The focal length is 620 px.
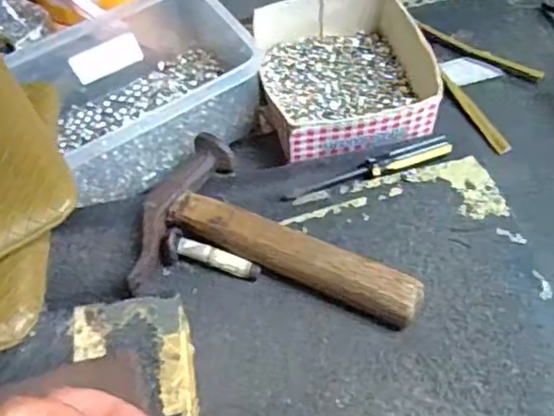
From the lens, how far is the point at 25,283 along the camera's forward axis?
1.098 ft

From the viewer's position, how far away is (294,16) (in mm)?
539

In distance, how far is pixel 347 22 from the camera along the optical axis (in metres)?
0.56

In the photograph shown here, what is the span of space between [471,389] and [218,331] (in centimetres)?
16.3

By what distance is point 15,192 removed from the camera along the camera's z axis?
34.7 centimetres

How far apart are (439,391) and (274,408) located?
10.2cm

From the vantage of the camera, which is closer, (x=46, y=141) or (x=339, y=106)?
(x=46, y=141)

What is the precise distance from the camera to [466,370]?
398 mm

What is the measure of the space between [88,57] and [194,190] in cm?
16.2

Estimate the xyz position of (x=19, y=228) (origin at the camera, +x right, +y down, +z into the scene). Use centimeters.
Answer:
(-13.9, 1.0, 33.5)

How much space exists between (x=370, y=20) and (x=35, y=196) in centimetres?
35.0

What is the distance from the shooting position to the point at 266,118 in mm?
541

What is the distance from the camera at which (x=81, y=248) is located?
45.1 cm

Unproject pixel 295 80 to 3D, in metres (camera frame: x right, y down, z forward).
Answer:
(0.016, -0.113, 0.544)

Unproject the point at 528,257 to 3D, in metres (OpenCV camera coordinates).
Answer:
(0.175, 0.034, 0.440)

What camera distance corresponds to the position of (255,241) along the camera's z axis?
1.387ft

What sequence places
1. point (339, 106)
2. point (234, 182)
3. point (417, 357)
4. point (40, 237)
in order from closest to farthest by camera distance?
point (40, 237), point (417, 357), point (234, 182), point (339, 106)

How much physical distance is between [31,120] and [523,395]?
34.5 cm

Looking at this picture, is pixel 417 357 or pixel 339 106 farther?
pixel 339 106

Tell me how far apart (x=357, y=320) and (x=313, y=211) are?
0.290ft

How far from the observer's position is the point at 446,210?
0.46 metres

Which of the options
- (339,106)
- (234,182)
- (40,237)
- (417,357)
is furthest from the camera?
(339,106)

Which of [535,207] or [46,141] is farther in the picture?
[535,207]
